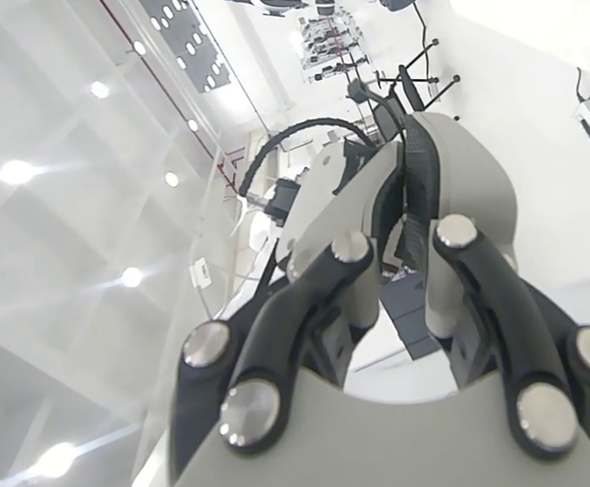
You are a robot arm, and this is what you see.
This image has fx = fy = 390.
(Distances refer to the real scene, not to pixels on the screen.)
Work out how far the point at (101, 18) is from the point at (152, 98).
roughly 1.39 m
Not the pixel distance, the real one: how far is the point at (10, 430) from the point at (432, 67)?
roughly 5.05 m
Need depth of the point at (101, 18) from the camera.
roughly 6.45 m
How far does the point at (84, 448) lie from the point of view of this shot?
roughly 5.14 m
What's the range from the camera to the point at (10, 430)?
roughly 4.85 m
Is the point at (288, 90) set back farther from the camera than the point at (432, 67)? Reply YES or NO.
YES
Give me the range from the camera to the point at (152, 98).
roughly 6.96 m
